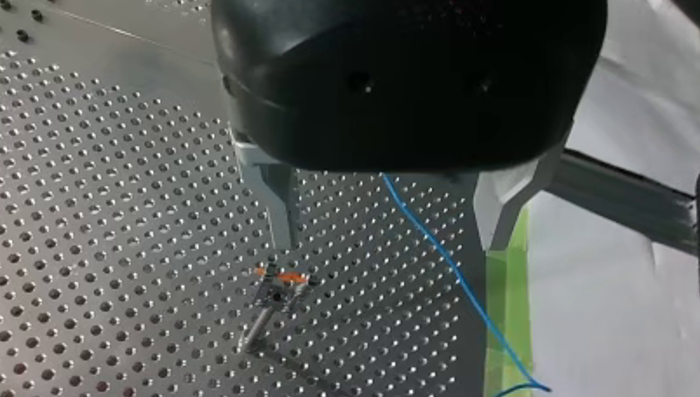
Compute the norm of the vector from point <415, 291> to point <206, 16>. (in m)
0.383m

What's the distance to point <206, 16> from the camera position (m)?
0.604m

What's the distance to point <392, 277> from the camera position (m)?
0.524m

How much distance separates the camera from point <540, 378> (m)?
0.525m

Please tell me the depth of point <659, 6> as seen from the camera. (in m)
0.970m

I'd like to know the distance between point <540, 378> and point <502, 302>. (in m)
0.082m

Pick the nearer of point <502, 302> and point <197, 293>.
point <197, 293>

